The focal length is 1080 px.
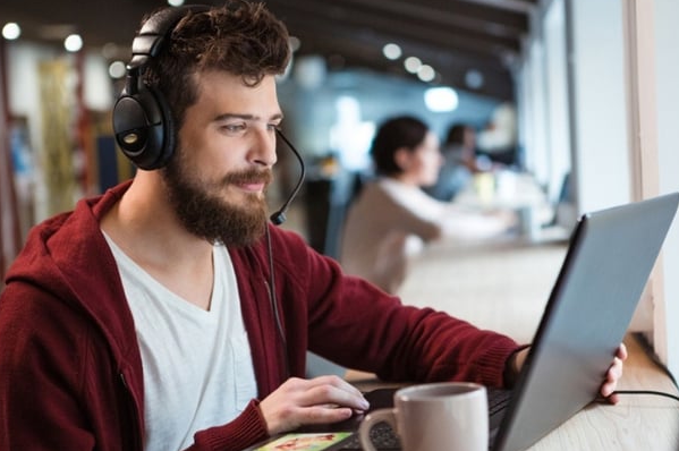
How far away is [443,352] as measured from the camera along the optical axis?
1.75 metres

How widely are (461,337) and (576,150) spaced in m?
3.06

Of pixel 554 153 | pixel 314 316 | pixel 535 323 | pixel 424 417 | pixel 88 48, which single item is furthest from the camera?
pixel 88 48

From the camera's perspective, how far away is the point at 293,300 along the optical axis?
1.84 metres

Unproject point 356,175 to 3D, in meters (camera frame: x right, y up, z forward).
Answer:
(0.17, 0.49, 10.54)

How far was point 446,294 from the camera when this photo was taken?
3.14 meters

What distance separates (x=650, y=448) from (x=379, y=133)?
366 cm

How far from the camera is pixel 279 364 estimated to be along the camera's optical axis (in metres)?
1.81

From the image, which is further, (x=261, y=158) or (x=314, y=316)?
(x=314, y=316)

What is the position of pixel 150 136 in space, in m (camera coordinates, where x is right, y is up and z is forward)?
(-0.28, 0.13, 1.59)

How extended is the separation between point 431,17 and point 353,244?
750 centimetres

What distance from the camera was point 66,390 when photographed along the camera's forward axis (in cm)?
138

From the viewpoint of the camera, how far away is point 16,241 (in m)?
9.62

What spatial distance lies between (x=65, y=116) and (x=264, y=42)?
929cm

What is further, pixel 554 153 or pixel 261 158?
pixel 554 153

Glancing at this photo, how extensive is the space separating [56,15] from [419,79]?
1651cm

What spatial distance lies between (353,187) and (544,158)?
2.02 metres

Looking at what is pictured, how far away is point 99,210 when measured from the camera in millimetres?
1629

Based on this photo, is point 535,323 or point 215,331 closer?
point 215,331

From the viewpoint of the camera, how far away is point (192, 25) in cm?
161

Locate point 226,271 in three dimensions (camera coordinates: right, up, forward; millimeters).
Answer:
(-187, -76, 1779)

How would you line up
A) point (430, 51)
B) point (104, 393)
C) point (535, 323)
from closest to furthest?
point (104, 393)
point (535, 323)
point (430, 51)

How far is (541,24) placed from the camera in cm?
744
